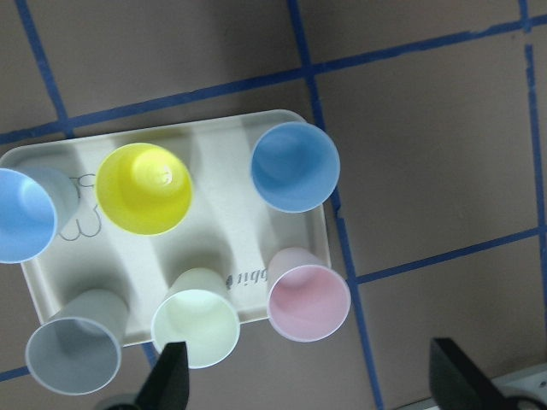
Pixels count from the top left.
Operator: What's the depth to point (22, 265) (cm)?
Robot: 38.9
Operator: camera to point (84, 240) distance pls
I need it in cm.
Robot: 39.7
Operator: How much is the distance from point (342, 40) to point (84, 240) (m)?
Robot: 0.327
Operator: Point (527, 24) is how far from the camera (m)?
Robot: 0.420
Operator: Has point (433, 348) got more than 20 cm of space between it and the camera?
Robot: No
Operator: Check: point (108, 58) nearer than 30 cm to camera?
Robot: No
